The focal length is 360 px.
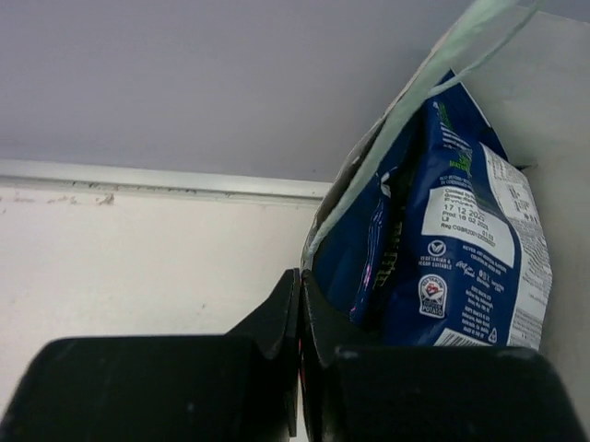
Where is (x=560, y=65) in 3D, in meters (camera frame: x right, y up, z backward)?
(0.174, 0.108, -0.241)

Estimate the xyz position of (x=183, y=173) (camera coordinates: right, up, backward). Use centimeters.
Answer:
(-13.5, 6.1, -41.3)

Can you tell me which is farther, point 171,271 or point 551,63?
point 171,271

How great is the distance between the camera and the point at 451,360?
0.033 metres

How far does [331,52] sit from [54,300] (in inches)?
13.63

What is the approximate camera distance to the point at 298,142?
1.177 feet

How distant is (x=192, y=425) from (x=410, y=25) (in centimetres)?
25.7

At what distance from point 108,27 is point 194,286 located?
0.240m

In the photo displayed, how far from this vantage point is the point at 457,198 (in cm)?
22.9

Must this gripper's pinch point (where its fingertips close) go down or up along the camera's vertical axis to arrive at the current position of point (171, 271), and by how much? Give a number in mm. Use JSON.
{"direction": "down", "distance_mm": 29}

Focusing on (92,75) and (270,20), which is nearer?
(270,20)

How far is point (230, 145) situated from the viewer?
0.365 meters

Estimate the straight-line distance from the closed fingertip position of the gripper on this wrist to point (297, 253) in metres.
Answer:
0.251

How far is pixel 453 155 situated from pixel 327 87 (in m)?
0.111

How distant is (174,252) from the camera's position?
1.261 feet

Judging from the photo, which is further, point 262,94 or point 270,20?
point 262,94

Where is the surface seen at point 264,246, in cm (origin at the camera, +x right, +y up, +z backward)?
(-4.2, -2.1, -39.8)

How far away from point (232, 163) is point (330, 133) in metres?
0.118

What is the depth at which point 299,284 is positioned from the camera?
125 mm

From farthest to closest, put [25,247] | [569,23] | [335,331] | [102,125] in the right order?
1. [25,247]
2. [102,125]
3. [569,23]
4. [335,331]

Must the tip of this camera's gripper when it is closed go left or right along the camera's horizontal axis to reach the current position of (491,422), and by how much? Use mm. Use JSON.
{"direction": "right", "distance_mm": 17}

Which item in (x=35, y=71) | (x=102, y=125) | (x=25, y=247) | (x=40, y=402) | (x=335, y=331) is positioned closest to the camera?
(x=40, y=402)

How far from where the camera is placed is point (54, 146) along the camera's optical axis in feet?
1.224

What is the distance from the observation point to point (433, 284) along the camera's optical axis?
0.699ft

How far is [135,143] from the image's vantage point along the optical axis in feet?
1.191

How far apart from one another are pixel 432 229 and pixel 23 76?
0.325 metres

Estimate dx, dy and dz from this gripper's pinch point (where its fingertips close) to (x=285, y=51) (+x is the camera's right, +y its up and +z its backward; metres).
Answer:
(-0.010, 0.140, -0.101)
